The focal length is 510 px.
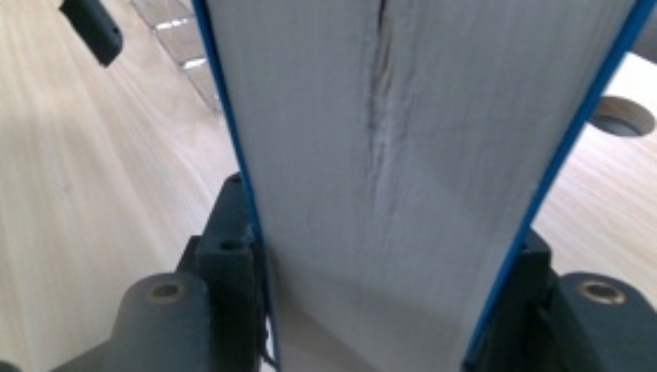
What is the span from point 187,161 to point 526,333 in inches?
11.82

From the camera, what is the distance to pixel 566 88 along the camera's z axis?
0.056 meters

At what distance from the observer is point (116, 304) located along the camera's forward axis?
270 mm

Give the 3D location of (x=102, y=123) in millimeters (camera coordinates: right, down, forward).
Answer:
(-173, -48, 381)

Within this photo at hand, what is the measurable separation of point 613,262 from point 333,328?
9.92 inches

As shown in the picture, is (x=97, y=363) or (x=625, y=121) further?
(x=625, y=121)

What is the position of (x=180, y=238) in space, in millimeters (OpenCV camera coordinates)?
(-89, 32, 302)

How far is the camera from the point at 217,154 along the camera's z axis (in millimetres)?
355

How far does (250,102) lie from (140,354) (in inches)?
1.31

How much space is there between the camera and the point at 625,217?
309 millimetres

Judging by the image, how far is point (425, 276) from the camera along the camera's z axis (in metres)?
0.076

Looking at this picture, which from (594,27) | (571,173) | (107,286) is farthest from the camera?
(571,173)

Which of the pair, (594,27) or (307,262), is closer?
(594,27)

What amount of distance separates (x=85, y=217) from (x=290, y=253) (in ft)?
0.910

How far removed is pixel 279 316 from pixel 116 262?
23.2 centimetres

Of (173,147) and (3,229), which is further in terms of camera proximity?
(173,147)

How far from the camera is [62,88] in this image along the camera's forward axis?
0.415m

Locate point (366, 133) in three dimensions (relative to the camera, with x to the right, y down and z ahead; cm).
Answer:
(0.5, -0.7, 6.3)

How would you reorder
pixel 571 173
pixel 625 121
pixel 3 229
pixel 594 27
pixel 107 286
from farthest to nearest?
pixel 625 121 → pixel 571 173 → pixel 3 229 → pixel 107 286 → pixel 594 27

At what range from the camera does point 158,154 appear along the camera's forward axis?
0.356 metres

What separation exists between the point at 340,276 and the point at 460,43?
0.040 metres

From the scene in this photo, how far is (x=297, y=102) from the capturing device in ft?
0.207

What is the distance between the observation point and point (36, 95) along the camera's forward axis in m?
0.408
